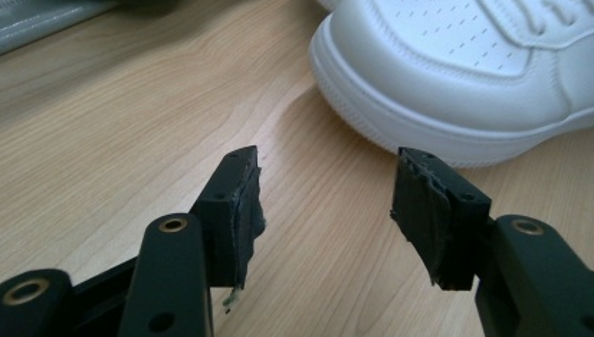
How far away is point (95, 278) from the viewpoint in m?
0.066

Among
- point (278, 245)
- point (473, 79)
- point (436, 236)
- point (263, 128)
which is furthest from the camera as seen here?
point (263, 128)

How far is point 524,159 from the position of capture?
23.9 cm

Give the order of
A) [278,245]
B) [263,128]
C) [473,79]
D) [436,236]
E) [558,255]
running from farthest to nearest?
1. [263,128]
2. [278,245]
3. [473,79]
4. [436,236]
5. [558,255]

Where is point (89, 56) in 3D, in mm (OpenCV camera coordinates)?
(-121, -65, 181)

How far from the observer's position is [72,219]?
0.461 feet

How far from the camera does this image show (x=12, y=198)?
13.8 centimetres

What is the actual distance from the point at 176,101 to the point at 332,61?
9.4cm

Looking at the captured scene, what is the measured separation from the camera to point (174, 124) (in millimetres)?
176

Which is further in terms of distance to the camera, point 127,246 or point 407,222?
point 127,246

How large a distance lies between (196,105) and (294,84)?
67mm

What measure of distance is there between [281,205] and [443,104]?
0.309 feet

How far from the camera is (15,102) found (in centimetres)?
15.8

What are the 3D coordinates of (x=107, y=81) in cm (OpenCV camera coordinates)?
(-10.8, -5.0, 17.7)

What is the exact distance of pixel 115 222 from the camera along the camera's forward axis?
145 millimetres

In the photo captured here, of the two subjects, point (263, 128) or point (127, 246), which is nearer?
point (127, 246)

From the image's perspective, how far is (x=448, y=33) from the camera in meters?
0.144

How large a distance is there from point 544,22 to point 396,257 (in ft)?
0.447

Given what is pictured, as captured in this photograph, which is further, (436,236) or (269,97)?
(269,97)

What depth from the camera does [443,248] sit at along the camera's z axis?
0.253ft

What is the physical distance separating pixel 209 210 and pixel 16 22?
0.610 feet

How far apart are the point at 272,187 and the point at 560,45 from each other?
0.155 metres

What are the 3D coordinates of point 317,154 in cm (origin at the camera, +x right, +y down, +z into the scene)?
(1.2, -0.8, 19.1)
